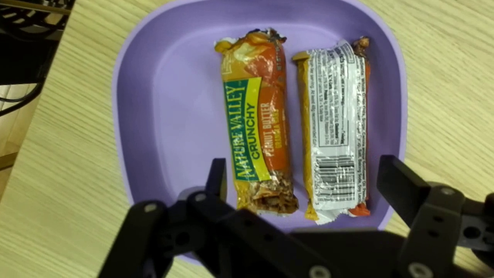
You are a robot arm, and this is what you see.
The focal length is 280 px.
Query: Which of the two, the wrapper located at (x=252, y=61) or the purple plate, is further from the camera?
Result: Looks like the purple plate.
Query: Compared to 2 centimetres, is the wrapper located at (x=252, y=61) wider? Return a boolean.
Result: true
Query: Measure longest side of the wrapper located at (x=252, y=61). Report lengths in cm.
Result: Somewhere around 11.7 centimetres.
